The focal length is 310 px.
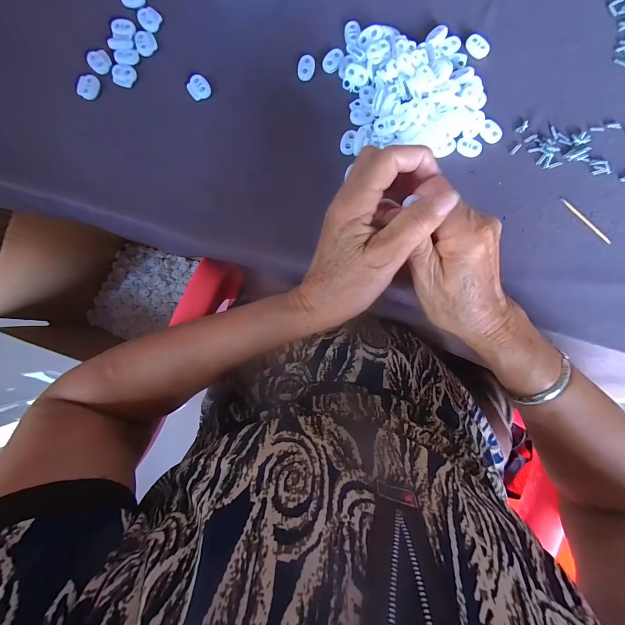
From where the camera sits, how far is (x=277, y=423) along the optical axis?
0.712 feet

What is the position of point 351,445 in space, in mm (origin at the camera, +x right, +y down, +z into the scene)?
(26, 89, 207)

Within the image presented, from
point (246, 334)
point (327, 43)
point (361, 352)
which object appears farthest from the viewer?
point (327, 43)

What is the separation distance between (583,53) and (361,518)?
445mm

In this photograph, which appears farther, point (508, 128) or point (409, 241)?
point (508, 128)

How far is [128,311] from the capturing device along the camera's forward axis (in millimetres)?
726

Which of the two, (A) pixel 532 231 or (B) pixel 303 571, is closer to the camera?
(B) pixel 303 571

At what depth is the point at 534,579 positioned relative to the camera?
0.170m

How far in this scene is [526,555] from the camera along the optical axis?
17.8cm

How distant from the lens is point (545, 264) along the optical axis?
0.941ft

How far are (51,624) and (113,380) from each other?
0.143 meters

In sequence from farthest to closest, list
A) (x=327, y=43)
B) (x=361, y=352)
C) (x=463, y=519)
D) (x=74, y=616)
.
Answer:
(x=327, y=43), (x=361, y=352), (x=463, y=519), (x=74, y=616)

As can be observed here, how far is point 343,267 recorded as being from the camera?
0.656ft

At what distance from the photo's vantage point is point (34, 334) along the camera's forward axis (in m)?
0.618

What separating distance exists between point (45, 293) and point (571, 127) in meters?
0.879

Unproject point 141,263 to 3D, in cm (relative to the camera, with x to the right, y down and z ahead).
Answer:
(-42.2, -12.1, 75.9)

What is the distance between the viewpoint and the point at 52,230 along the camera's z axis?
64.2 centimetres

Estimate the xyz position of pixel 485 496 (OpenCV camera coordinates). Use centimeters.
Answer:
(11.7, 12.5, 20.9)

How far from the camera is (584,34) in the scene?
29.3 centimetres

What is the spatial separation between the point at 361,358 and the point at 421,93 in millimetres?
246

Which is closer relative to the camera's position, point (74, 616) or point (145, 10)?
point (74, 616)

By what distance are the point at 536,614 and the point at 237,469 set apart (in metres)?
0.166

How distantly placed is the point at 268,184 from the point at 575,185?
1.052 ft
